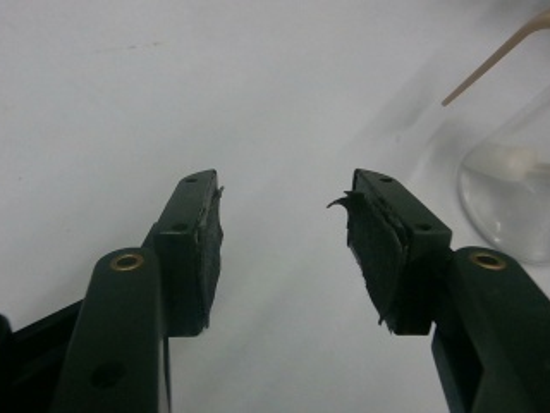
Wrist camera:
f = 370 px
[INFO] the point at (463, 167) z distance from camera: 23.0 cm
[INFO] greater camera distance (the point at (530, 95), the point at (411, 162)): The point at (530, 95)
[INFO] closest between the point at (126, 286) and the point at (397, 119): The point at (126, 286)
[INFO] camera depth of the point at (219, 320): 16.0 cm
